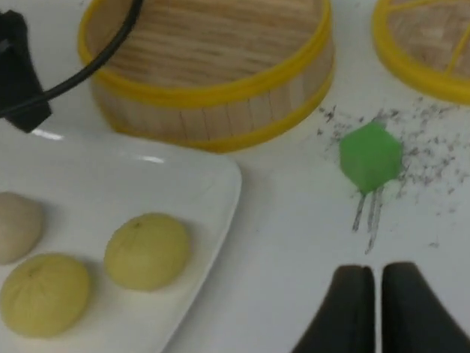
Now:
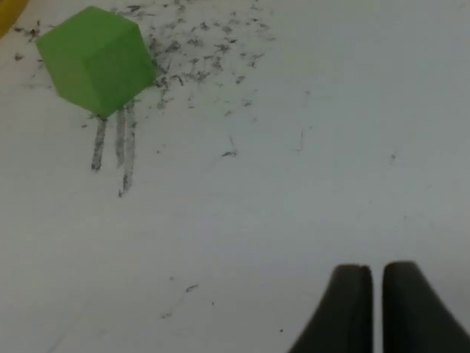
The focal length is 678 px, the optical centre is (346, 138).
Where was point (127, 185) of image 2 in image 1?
[371, 246]
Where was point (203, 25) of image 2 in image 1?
[436, 140]
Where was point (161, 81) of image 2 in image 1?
[402, 177]
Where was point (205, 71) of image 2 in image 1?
[430, 177]
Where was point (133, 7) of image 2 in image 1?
[393, 112]
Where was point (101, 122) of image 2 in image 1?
[362, 196]
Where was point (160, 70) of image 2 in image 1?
[403, 168]
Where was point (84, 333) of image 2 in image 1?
hidden
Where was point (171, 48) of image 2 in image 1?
[412, 152]
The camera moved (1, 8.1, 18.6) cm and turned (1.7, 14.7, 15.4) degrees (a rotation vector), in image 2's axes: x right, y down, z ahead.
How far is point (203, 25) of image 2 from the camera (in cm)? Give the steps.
Match in image 1: (436, 140)
Lens distortion: small
With the camera's turn undone = (436, 140) rotated by (-1.7, -14.7, -15.4) degrees = (263, 159)
Parallax in y = 159 - 25 = 134 px
Pixels from centre = 159 - 138 = 21 px
Depth = (focal length × move down - pixels from centre × move ahead) / parallax = (678 × 8.1 - 21 × 18.6) / 134 = (5491.8 - 390.6) / 134 = 5101.2 / 134 = 38.1 cm
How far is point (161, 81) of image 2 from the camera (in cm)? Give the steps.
Match in image 1: (402, 177)
Lens distortion: small
With the camera's turn undone = (402, 177) rotated by (-1.7, -14.7, -15.4) degrees = (240, 205)
Parallax in y = 205 - 81 = 124 px
Pixels from centre = 205 - 138 = 67 px
Depth = (focal length × move down - pixels from centre × move ahead) / parallax = (678 × 8.1 - 67 × 18.6) / 124 = (5491.8 - 1246.2) / 124 = 4245.6 / 124 = 34.2 cm
